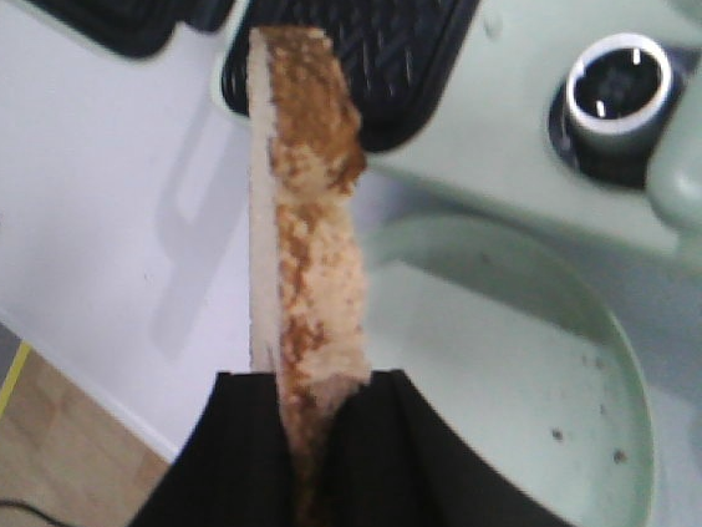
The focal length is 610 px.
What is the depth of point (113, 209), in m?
0.478
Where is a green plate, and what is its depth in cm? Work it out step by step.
Location: (500, 335)
Opposite edges: (373, 234), (653, 469)
Size in the image = sqrt((653 - 373)**2 + (469 - 234)**2) = 366 px
True size ~ 16.7 cm
Distance from the camera = focal length * true size / size in the image = 610 * 16.7 / 366 = 27.8 cm
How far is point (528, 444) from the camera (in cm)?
26.9
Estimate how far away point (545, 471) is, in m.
0.262
